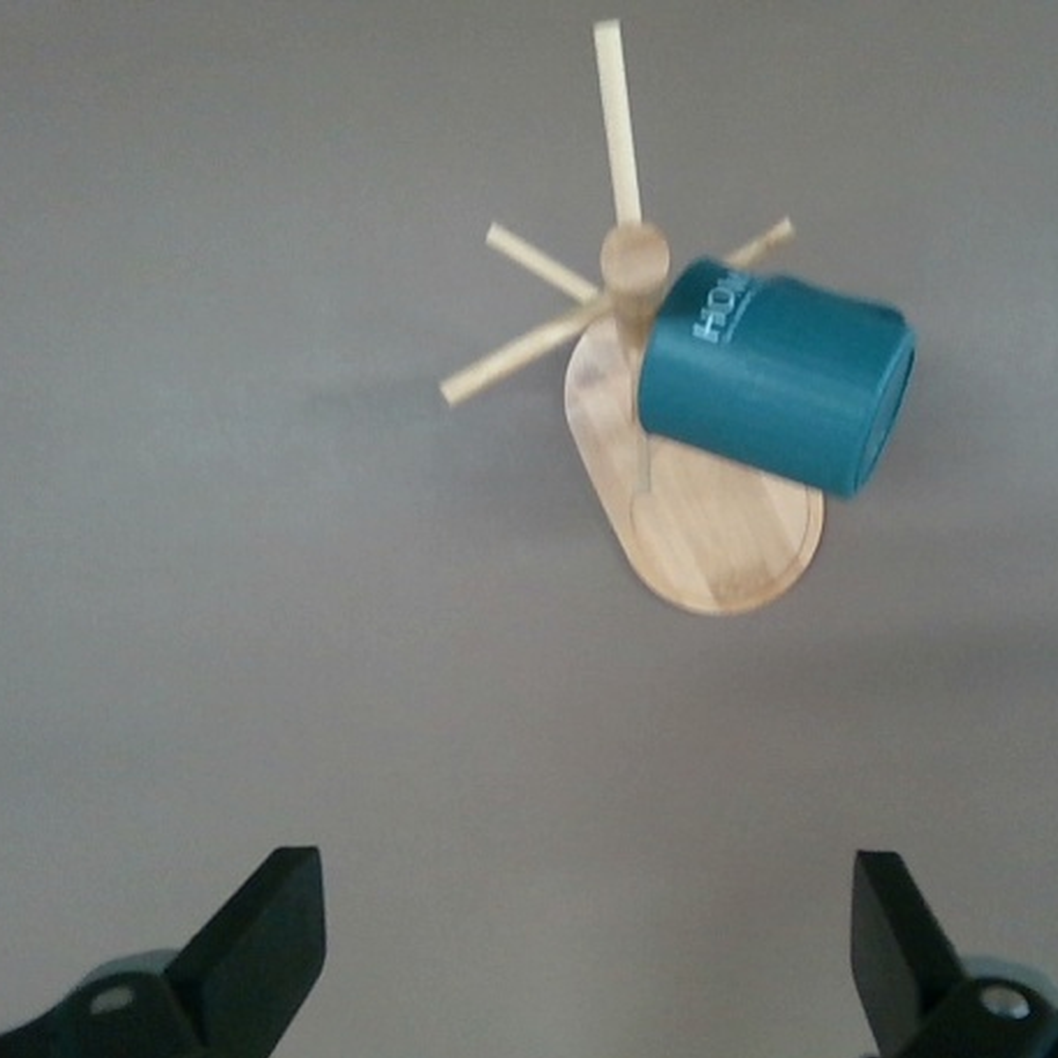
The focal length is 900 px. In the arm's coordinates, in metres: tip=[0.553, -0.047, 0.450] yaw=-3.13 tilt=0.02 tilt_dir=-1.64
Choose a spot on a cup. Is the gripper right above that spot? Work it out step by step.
Cup: pixel (774, 373)
Going straight down, the gripper lands at: (629, 608)
Error right in the image ≈ 0.064 m
Error up in the image ≈ 0.123 m
Image right, in the arm's axes = (cos(yaw), sin(yaw)) = (cos(-3.13), sin(-3.13)) = (-1.000, -0.012)
Image up, in the arm's axes = (-sin(yaw), cos(yaw)) = (0.012, -1.000)
Move = error right * image right + error up * image up = 0.064 * (-1.000, -0.012) + 0.123 * (0.012, -1.000) = (-0.063, -0.124) m
Target = tip + move = (0.553, -0.047) + (-0.063, -0.124) = (0.490, -0.171) m
Distance to move = sqrt((-0.063)^2 + (-0.124)^2) = 0.139 m
Lined up (within 0.02 m)? 0.139 >= 0.02, so no
